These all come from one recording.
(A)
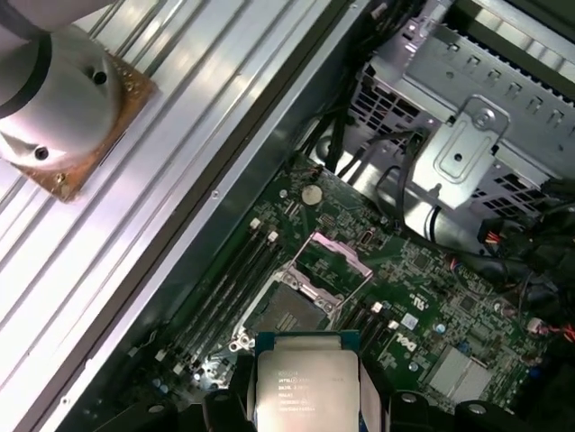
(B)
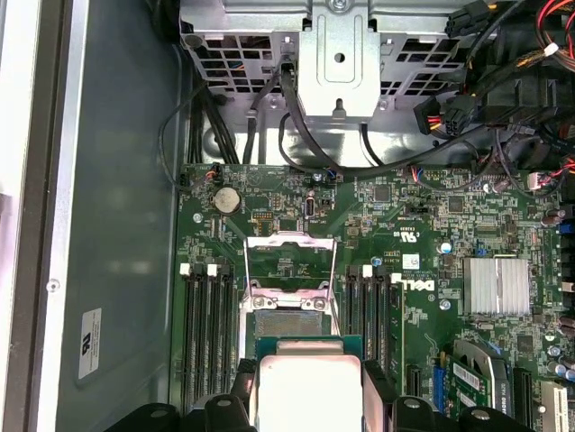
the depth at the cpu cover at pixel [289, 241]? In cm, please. The distance from the camera to the cpu cover at pixel [289, 241] is 24 centimeters.
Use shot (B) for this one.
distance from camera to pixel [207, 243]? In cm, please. Seen from the camera, pixel [207, 243] lies at a depth of 28 centimeters.
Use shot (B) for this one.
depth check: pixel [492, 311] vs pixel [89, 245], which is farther Between pixel [89, 245] and pixel [492, 311], the one that lies farther from the camera is pixel [492, 311].
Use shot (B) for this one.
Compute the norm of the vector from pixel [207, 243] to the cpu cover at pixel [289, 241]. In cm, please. Pixel [207, 243] and the cpu cover at pixel [289, 241] sit about 8 centimeters from each other.
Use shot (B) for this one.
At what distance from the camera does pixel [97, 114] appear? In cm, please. Measured from the camera, pixel [97, 114] is 16 centimeters away.
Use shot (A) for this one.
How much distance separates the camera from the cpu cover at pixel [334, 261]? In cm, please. The cpu cover at pixel [334, 261] sits 34 centimeters from the camera.
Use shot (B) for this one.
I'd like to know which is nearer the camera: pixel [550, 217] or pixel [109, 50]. Weighing pixel [550, 217] against pixel [109, 50] for camera distance, the nearer is pixel [109, 50].
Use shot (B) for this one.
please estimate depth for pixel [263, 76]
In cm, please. Relative to the camera, pixel [263, 76] sits at a depth of 27 centimeters.
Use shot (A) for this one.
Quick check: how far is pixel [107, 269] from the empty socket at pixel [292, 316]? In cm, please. In the real scene, pixel [107, 269] and the empty socket at pixel [292, 316] are separated by 20 centimeters, point to point.
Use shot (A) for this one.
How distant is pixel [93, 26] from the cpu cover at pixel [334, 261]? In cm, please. From the cpu cover at pixel [334, 261] to pixel [93, 26] it is 37 centimeters.
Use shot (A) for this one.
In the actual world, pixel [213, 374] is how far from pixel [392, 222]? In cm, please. The segment joining pixel [213, 374] and pixel [392, 222] has a length of 22 centimeters.
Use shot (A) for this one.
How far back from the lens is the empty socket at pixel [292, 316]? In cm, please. From where the picture was taken, the empty socket at pixel [292, 316] is about 33 centimeters away.
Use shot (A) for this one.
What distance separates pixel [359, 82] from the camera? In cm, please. The camera sees pixel [359, 82] at a depth of 30 centimeters.
